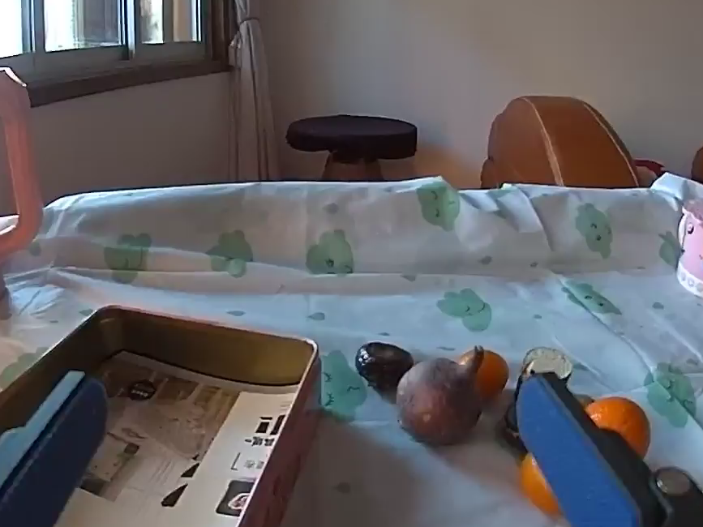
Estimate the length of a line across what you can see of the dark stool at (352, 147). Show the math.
Physical size: about 54.6 cm
Edge pixels: (293, 147), (416, 147)
Size in pixels = 416 - 293 = 123 px
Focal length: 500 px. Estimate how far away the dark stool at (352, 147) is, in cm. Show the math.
Depth = focal length * physical size / size in pixels = 500 * 54.6 / 123 = 222.0 cm
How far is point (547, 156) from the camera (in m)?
1.299
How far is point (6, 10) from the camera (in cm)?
115.9
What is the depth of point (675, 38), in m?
1.902
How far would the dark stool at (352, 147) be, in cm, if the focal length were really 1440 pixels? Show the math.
Depth = focal length * physical size / size in pixels = 1440 * 54.6 / 123 = 639.2 cm
